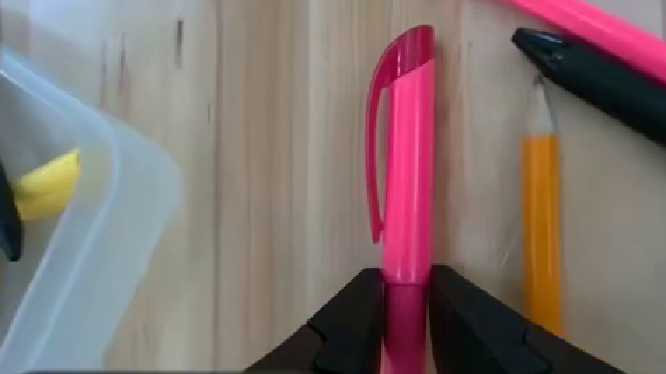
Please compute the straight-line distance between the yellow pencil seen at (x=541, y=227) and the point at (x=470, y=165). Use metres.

0.022 m.

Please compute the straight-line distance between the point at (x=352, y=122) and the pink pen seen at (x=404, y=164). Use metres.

0.027 m.

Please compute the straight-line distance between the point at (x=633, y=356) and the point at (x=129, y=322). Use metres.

0.146 m.

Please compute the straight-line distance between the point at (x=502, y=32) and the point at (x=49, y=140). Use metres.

0.161 m.

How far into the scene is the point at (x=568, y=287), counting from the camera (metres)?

0.095 m.

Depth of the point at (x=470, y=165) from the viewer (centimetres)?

10.8 cm.

